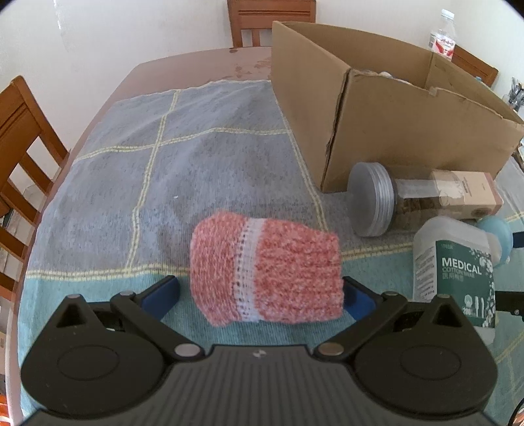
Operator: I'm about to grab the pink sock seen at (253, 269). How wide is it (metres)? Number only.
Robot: 0.078
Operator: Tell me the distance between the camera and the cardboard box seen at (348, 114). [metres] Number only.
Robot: 0.135
